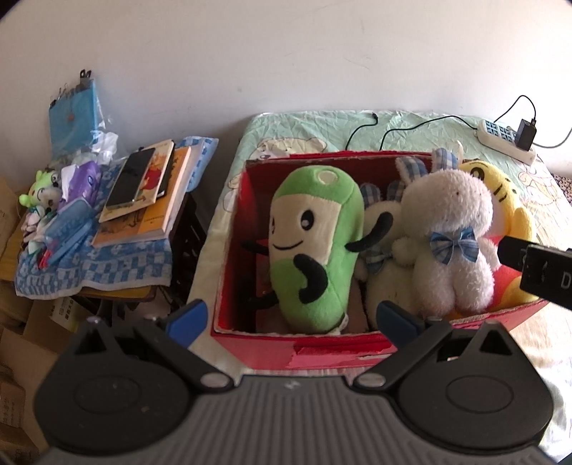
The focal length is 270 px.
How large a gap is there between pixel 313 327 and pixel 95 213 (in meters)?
0.547

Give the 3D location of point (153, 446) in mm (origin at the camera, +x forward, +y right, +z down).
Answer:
(34, -27, 40)

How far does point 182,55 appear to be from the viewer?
49.4 cm

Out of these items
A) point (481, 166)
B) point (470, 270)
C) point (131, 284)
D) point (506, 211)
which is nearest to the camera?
point (470, 270)

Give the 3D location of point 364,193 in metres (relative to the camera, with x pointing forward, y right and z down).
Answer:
(0.296, 0.081, -0.052)

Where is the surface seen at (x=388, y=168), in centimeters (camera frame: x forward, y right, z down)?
(28.0, 10.6, -7.9)

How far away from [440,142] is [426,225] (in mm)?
444

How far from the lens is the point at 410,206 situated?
189 mm

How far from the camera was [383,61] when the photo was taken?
50.0 centimetres

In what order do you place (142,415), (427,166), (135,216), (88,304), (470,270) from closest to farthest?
(142,415), (470,270), (427,166), (135,216), (88,304)

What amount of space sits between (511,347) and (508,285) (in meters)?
0.150

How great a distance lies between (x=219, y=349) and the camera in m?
0.284

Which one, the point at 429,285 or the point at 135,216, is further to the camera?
the point at 135,216

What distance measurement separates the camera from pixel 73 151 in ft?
1.753

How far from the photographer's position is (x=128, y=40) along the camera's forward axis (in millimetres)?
433

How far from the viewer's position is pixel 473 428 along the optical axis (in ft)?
0.120

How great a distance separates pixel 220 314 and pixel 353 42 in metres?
0.604

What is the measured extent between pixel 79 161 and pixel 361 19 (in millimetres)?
769

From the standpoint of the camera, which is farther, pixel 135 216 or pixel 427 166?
pixel 135 216

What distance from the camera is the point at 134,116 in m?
0.615

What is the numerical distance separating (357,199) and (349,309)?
0.096 meters

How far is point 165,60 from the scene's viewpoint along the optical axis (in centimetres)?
49.7
